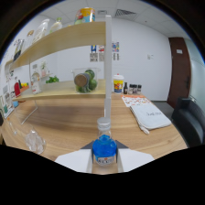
The image puts the wooden table at pixel (69, 125) at a depth of 0.303 metres.
The depth of pixel (49, 59) is 1.324 metres.
The distance between the lens and pixel (161, 116) is 0.315 metres.
Pixel (53, 135) has a depth from the camera of 0.242 metres.
